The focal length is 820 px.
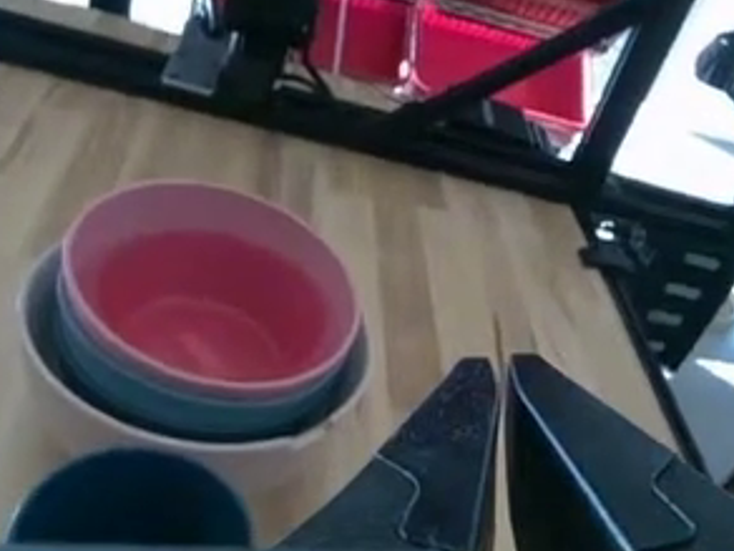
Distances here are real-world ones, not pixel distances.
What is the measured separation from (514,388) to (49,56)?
2.581 feet

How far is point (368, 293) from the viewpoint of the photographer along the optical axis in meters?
0.644

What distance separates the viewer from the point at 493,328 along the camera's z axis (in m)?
0.654

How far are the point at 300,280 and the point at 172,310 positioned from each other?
0.073 metres

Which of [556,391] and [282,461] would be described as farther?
[282,461]

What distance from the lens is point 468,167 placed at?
2.808 ft

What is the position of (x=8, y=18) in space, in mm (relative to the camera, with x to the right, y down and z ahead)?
(-348, -250, 804)

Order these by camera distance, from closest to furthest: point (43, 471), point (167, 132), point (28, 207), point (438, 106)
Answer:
point (43, 471) < point (28, 207) < point (167, 132) < point (438, 106)

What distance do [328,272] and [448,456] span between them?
1.277ft

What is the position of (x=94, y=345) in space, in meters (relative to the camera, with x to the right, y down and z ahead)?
(-0.120, 0.031, 0.367)

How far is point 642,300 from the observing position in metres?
0.950

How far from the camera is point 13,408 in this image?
46.1 centimetres

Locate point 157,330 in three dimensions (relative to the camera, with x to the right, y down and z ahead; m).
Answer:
(-0.113, 0.030, 0.449)

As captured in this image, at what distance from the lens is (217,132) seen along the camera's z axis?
77.7cm

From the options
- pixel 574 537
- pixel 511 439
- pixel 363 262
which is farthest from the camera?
pixel 363 262

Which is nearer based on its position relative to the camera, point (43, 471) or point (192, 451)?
point (192, 451)

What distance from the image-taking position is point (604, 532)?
0.060m

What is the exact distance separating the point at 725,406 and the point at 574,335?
5.293 feet

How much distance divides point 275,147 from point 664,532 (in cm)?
75.1

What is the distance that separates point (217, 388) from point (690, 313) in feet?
2.498

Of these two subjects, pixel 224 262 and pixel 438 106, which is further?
pixel 438 106

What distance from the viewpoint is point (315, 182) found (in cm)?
75.8

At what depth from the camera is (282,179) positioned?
74.3cm
